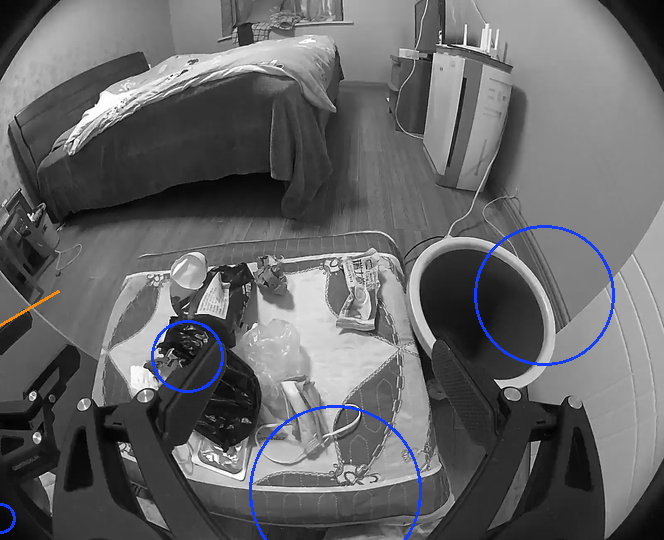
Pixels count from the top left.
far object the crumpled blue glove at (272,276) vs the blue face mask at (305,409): The crumpled blue glove.
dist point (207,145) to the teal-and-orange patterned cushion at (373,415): 35 inches.
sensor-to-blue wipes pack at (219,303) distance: 11 inches.
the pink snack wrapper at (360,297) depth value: 13 inches.
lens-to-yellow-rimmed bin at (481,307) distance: 18 inches.
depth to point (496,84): 23 inches.
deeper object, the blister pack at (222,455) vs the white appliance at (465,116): The white appliance.
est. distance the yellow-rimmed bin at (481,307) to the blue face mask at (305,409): 16 inches.
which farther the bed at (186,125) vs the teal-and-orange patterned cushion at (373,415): The bed.
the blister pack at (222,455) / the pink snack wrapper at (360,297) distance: 11 inches.
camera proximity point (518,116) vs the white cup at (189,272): The white cup at (189,272).
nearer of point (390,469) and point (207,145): Point (390,469).
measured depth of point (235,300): 12 inches.
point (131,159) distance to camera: 30 inches.
